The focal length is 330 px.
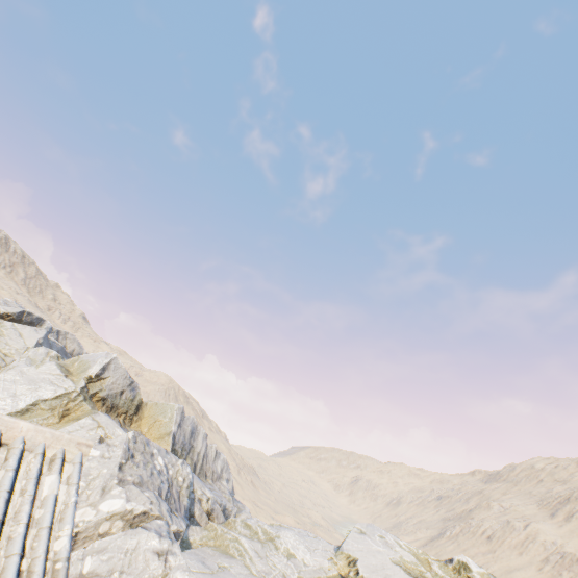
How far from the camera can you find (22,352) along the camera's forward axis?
82.5ft

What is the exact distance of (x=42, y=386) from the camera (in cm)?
2021

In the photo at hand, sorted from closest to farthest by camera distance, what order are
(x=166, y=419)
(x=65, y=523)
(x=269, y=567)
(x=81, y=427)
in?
(x=65, y=523), (x=269, y=567), (x=81, y=427), (x=166, y=419)

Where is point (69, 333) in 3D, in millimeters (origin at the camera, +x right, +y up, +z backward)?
(-25046, -5270, -37752)

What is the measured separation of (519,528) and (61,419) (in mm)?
77969

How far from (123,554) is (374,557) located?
11.2 metres

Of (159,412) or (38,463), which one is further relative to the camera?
(159,412)

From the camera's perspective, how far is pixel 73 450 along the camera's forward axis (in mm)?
3135

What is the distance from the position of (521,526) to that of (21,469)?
8544 cm

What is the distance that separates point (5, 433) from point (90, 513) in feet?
38.7

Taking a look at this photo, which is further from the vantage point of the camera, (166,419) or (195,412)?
(195,412)

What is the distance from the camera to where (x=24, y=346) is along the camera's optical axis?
85.7ft

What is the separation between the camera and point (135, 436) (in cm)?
1611

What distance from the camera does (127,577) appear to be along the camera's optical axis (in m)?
9.49

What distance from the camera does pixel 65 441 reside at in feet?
10.2

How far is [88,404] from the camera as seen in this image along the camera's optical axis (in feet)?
68.5

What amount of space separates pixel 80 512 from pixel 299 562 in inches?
380

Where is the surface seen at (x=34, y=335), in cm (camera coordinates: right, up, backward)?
(-2161, -411, -2815)

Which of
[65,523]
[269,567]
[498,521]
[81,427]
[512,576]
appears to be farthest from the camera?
[498,521]

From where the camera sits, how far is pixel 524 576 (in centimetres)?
4706

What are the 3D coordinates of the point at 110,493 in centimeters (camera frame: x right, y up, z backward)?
(-667, -769, -1218)

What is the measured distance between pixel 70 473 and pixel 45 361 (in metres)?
24.7

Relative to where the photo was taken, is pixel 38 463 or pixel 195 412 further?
pixel 195 412
